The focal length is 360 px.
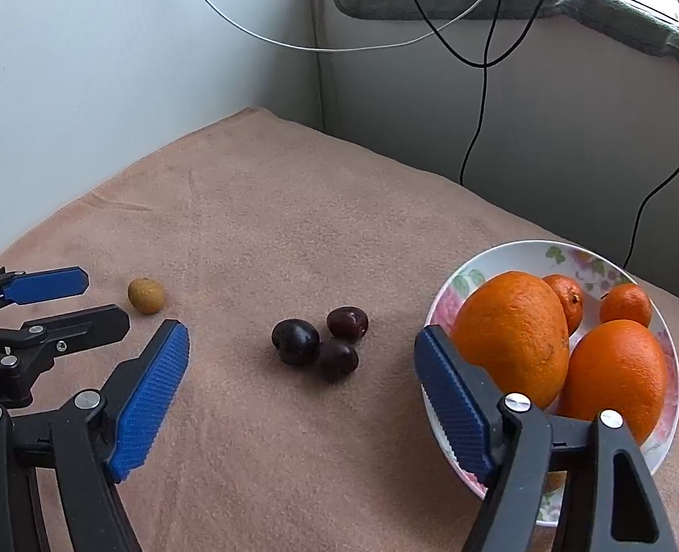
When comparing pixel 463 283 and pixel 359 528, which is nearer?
pixel 359 528

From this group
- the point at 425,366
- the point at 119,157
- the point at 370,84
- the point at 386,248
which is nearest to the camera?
the point at 425,366

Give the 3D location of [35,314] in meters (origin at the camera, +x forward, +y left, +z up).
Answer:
(0.225, 0.251, -0.042)

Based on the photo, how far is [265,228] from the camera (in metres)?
0.287

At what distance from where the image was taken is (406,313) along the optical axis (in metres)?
0.229

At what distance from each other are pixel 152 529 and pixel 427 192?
31.7 cm

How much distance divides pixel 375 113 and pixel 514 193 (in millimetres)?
228

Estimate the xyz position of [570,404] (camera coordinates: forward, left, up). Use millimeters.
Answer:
(145, -115, -66)

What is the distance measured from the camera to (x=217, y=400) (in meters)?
0.193

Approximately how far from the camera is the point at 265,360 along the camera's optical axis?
214 mm

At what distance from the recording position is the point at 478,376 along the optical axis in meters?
0.090

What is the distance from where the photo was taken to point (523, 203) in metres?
0.410

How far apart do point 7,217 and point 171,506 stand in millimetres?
323

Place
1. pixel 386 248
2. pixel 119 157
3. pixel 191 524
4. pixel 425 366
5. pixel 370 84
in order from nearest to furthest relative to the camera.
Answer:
pixel 425 366 < pixel 191 524 < pixel 386 248 < pixel 119 157 < pixel 370 84

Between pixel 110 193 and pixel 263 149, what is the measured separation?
0.583 ft

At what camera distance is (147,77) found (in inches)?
12.10

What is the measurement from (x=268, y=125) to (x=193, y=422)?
34.4 cm

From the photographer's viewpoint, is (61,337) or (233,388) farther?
(233,388)

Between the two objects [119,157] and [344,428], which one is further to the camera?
[119,157]

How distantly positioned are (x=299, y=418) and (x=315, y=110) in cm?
49.9

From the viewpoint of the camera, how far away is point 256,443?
0.580ft

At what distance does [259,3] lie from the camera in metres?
0.359

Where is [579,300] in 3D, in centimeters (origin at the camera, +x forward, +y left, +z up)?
(18.5, -14.6, -1.9)
